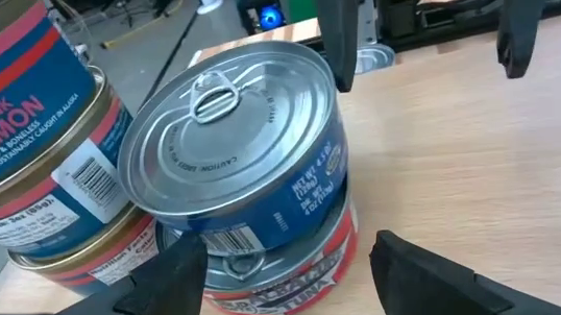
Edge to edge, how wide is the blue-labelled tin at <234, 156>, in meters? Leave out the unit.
0.07
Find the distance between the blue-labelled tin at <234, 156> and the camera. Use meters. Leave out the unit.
0.10
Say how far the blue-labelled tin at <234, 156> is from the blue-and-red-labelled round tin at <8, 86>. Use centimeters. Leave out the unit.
7
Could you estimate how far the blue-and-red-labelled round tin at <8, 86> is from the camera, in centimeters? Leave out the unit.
10
